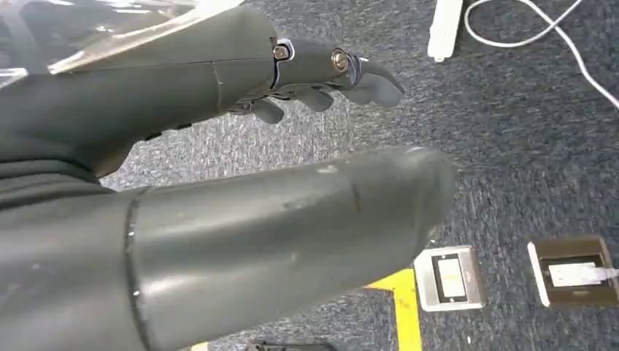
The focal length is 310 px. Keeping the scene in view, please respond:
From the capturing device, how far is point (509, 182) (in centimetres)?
60.8

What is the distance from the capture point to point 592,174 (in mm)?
570

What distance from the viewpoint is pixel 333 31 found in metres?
0.82

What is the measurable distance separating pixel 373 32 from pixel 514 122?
389 millimetres

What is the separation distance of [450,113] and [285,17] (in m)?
0.53

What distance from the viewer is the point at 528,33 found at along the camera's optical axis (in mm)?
658

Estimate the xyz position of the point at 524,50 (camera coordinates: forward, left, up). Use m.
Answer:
(0.654, -0.443, 0.269)

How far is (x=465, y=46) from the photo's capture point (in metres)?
0.69

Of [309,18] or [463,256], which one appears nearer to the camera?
[463,256]

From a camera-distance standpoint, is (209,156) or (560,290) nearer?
(560,290)

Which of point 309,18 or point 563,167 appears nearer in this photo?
point 563,167

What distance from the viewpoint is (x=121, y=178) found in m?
0.95

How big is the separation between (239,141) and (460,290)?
0.63m

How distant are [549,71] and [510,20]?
0.14 m

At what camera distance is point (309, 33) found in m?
0.84

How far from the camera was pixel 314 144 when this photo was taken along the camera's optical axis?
76.6 cm

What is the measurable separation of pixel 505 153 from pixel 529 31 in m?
0.28

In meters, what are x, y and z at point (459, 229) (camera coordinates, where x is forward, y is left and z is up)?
(0.619, -0.287, -0.104)

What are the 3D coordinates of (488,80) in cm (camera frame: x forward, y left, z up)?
(66.2, -37.1, 20.8)

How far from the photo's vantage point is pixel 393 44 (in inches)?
29.61

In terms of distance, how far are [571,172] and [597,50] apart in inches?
10.20
